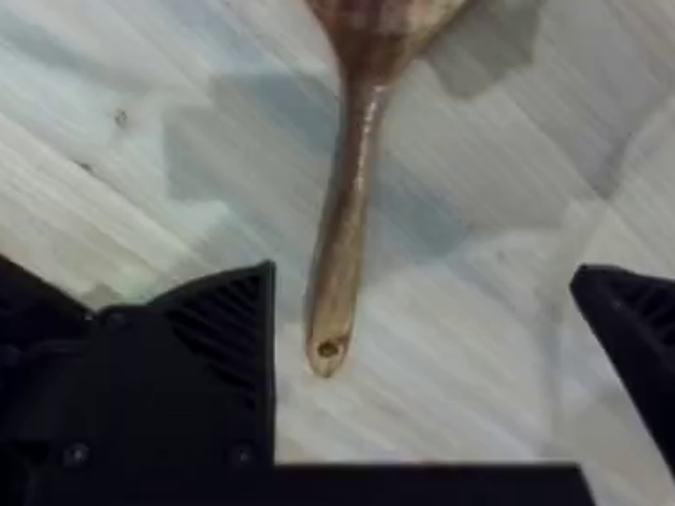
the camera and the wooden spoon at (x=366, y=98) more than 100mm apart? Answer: yes
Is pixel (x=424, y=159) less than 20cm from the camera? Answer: no
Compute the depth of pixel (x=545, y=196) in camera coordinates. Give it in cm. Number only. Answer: 28.5
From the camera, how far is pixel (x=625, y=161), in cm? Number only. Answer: 28.0
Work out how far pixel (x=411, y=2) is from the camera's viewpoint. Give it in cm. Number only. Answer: 22.5
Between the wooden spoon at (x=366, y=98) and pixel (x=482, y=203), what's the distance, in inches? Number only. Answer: 2.9
